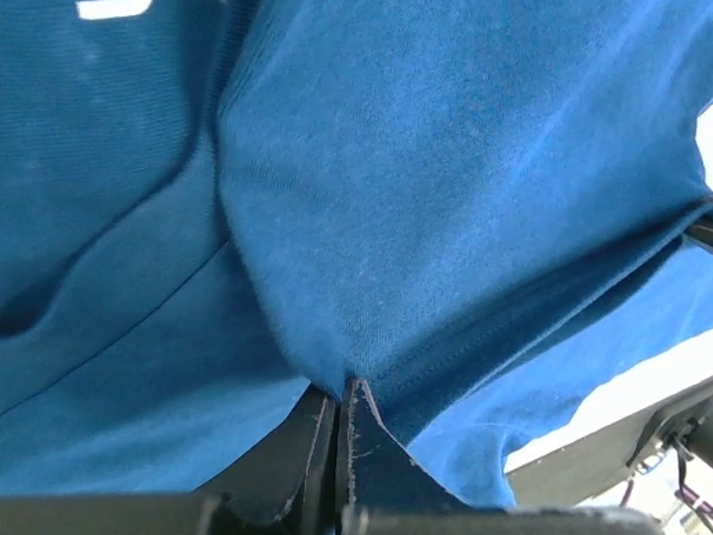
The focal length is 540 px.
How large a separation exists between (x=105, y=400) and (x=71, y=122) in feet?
0.217

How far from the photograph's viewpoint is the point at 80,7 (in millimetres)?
87

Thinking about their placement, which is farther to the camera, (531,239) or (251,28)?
(531,239)

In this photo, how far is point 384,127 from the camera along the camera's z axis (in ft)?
0.411

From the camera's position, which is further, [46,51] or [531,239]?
[531,239]

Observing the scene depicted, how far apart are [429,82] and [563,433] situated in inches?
11.39

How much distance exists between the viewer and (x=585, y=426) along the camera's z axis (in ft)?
1.175

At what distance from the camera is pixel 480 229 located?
16.0 centimetres

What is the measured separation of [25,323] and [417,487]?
0.085 meters

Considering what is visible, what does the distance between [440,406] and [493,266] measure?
48mm

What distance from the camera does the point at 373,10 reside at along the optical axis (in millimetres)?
109

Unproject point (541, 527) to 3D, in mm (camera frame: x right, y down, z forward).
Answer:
(11, 16, 32)

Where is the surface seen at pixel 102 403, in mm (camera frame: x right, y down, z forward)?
(-60, 32, 127)

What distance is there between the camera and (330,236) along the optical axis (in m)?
0.130

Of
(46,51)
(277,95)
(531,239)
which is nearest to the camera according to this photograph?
(46,51)

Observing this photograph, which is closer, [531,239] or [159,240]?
[159,240]

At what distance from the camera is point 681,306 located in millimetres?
319

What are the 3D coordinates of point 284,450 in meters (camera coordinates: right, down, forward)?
(-0.012, 0.031, 0.089)

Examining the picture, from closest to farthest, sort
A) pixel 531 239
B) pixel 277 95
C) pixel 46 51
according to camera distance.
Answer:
pixel 46 51 → pixel 277 95 → pixel 531 239

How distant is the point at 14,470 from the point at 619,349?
291 millimetres

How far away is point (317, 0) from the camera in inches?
4.02

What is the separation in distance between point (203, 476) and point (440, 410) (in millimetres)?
76

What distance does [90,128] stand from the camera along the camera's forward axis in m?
0.097
